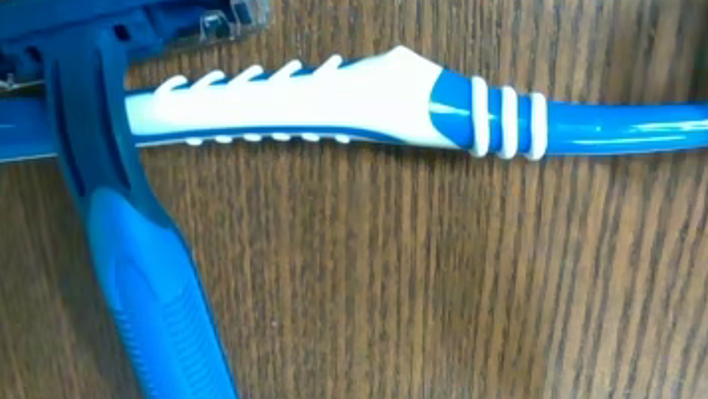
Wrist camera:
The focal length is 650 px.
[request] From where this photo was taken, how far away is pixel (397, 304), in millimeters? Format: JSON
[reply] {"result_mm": 99}
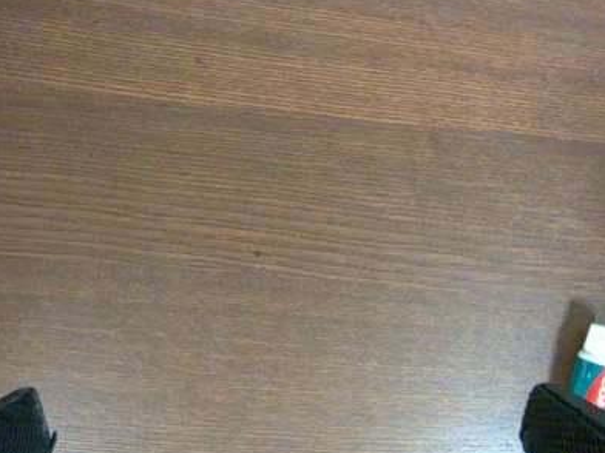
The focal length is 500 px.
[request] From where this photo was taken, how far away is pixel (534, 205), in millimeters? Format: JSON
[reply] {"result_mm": 331}
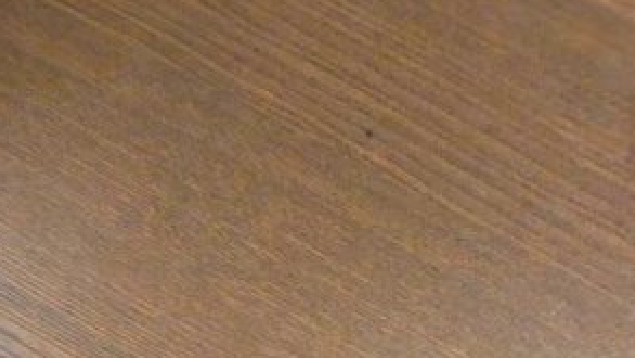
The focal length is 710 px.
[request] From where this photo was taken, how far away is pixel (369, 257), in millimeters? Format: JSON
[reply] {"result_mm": 314}
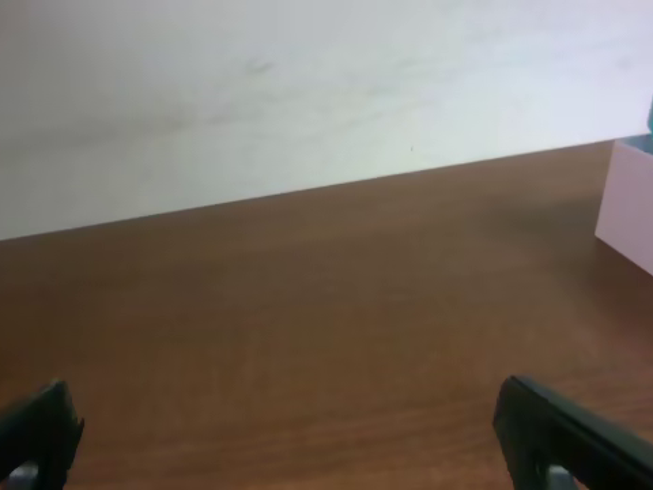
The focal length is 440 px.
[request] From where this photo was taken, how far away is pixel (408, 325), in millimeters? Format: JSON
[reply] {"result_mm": 355}
